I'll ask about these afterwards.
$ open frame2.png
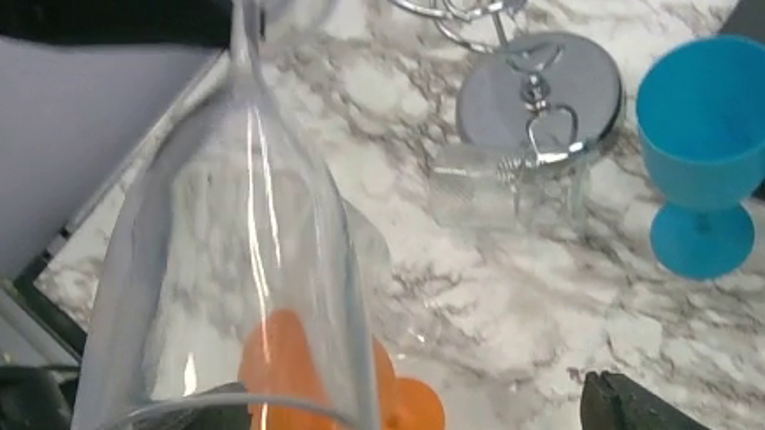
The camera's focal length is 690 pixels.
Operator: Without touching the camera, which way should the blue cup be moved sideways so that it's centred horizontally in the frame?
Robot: Left.
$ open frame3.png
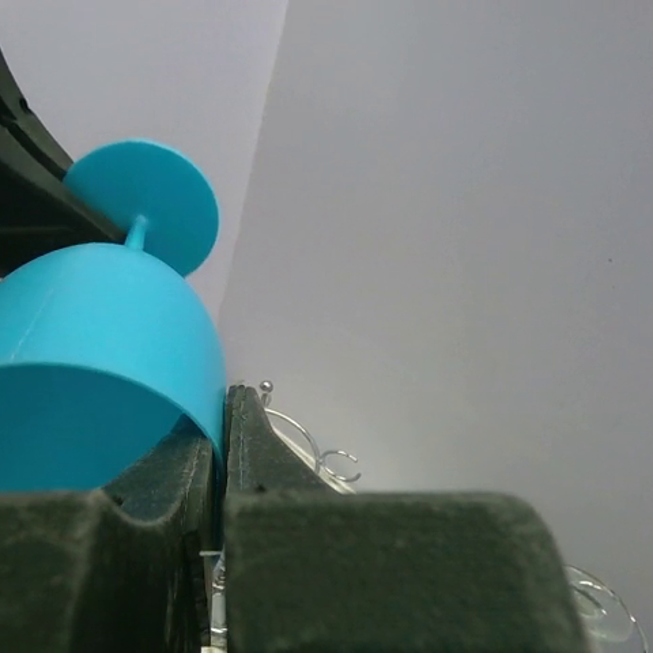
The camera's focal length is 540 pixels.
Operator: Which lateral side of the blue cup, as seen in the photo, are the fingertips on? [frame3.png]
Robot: Right.
